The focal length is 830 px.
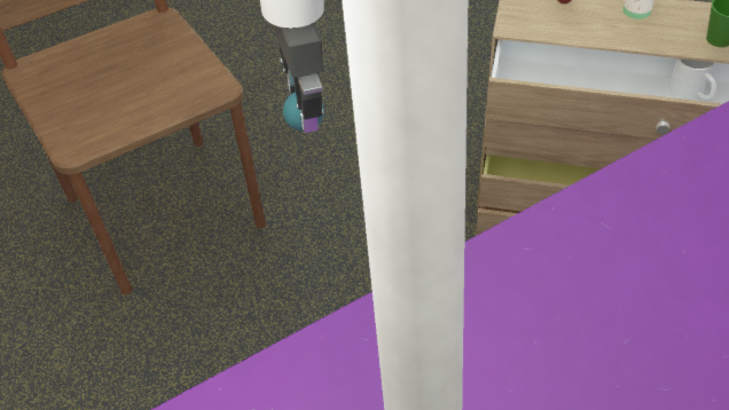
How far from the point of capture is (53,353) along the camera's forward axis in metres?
1.996

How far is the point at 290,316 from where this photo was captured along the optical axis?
2035 mm

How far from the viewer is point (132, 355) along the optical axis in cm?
198.1

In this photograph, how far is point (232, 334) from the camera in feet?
6.586

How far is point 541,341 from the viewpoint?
1.074m

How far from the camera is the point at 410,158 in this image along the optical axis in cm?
44.9

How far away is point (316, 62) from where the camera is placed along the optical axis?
0.782 metres

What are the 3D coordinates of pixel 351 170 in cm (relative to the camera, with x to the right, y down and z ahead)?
(-3.7, -9.8, 236.1)

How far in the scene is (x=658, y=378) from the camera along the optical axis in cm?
103.0

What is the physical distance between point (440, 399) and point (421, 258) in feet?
0.504

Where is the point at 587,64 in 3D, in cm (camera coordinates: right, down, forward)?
(50.6, -31.9, 188.3)

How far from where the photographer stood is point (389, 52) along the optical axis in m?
0.407

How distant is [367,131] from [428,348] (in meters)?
0.182

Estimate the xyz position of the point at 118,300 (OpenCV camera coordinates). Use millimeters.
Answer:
(-610, 239, 2091)
